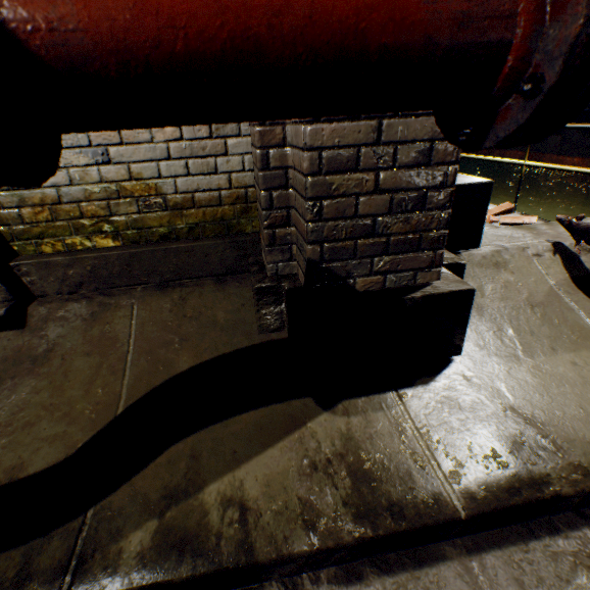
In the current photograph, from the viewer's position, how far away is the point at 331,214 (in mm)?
1358

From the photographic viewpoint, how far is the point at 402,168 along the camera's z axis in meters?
1.32

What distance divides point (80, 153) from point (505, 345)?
97.2 inches

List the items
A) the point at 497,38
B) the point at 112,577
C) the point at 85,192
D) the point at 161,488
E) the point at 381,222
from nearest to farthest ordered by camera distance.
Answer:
the point at 497,38
the point at 112,577
the point at 161,488
the point at 381,222
the point at 85,192

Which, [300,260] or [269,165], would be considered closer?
[269,165]

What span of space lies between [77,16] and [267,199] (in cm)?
114

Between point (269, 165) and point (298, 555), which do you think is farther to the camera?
point (269, 165)

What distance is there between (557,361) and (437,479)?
98 cm

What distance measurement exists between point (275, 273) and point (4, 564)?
1444 millimetres

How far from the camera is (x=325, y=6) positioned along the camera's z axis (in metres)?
0.48

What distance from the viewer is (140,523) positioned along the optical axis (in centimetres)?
112

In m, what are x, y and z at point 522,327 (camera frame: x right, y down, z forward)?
(1.26, 0.17, 1.86)

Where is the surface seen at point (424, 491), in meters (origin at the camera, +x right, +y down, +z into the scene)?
(0.45, 0.69, 1.19)

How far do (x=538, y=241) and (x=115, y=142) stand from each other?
274 centimetres

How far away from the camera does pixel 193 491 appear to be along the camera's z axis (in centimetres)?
121

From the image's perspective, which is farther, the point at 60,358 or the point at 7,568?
the point at 60,358

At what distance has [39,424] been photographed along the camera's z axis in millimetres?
1432

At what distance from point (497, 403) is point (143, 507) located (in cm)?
149

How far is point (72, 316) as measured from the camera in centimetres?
178

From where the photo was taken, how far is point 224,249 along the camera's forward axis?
1.95 meters

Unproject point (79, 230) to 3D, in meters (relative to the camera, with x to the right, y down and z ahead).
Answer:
(-1.25, -0.38, 1.84)

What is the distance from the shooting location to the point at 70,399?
1.52 m

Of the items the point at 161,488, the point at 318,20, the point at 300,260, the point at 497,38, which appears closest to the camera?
the point at 318,20
